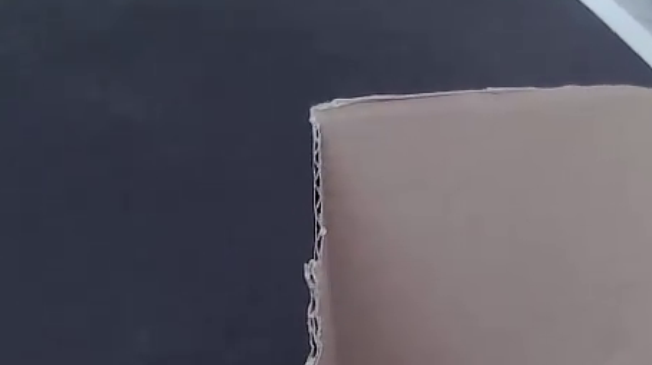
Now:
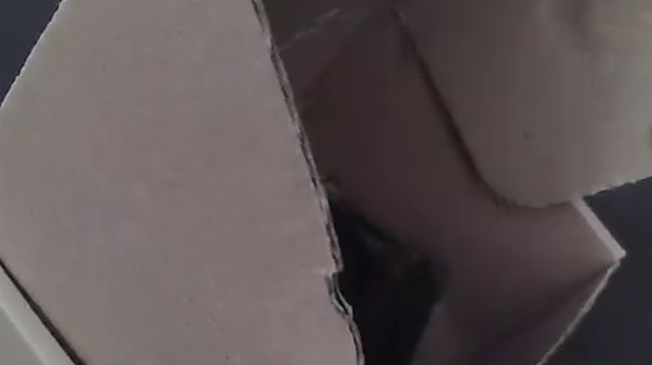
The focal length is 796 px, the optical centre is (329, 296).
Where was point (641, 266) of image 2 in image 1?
out of view
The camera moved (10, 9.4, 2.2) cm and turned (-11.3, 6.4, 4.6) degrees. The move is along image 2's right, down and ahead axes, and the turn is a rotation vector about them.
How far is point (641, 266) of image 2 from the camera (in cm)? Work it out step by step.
Match in image 1: out of view, so can't triangulate
Depth by eye: about 39.7 cm
